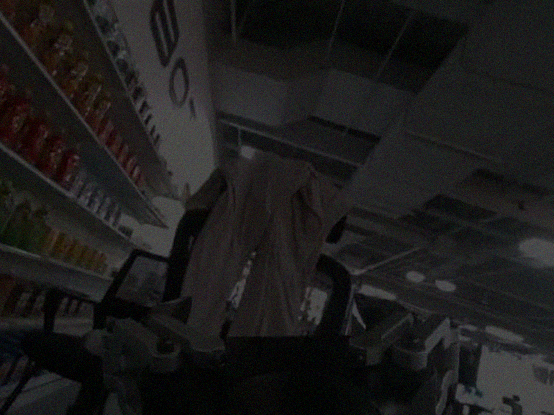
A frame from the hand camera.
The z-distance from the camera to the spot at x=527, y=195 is 294.1 centimetres.
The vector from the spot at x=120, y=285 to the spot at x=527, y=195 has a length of 301.0 centimetres.
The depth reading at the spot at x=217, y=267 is 67.9 centimetres.
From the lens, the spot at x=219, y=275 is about 67.9 centimetres away.
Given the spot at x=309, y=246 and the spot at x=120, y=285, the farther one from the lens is the spot at x=120, y=285.
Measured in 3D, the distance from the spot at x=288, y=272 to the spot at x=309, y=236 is 8.8 centimetres.
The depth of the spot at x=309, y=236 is 75.4 centimetres.
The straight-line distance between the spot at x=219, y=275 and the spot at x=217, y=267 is 1.5 centimetres.
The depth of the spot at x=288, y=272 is 72.2 centimetres.
